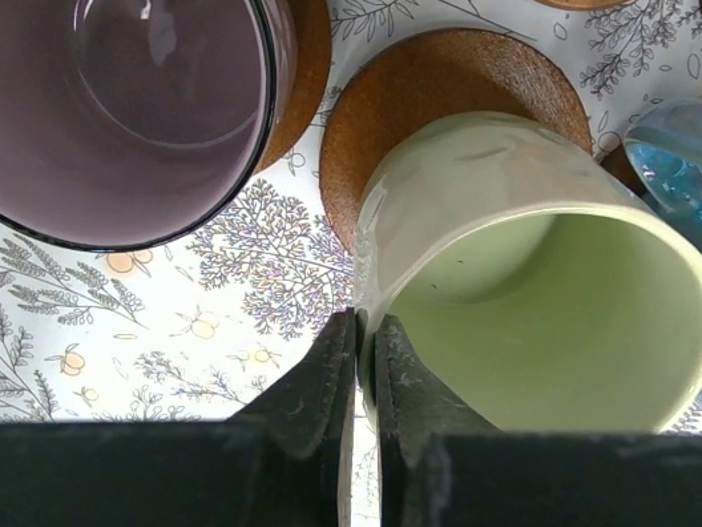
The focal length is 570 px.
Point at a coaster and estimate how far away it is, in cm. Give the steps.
Position in the image: (451, 72)
Edge pixels: (320, 169), (559, 70)
Size in the image = √((559 − 320)² + (169 − 70)²) = 259 px
Actual size ≈ 9.8 cm
Distance = focal length × actual size / size in the image = 570 × 9.8 / 259 = 21.6 cm
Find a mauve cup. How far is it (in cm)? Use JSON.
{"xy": [87, 49], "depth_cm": 20.2}
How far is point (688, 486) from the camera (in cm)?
3.2
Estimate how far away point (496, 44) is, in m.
0.210
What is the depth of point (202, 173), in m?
0.186
